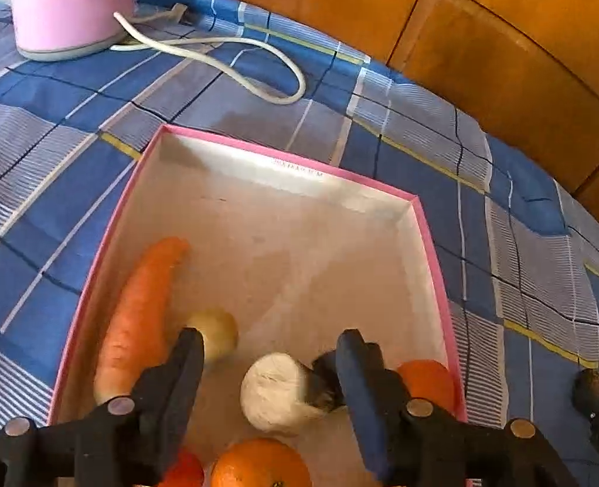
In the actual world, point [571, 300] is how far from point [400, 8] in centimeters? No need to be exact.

39cm.

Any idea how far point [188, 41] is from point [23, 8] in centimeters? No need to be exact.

19cm.

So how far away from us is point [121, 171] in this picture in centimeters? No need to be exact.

22cm.

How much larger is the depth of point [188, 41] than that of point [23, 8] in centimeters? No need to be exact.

12cm.

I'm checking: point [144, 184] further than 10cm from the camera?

Yes.

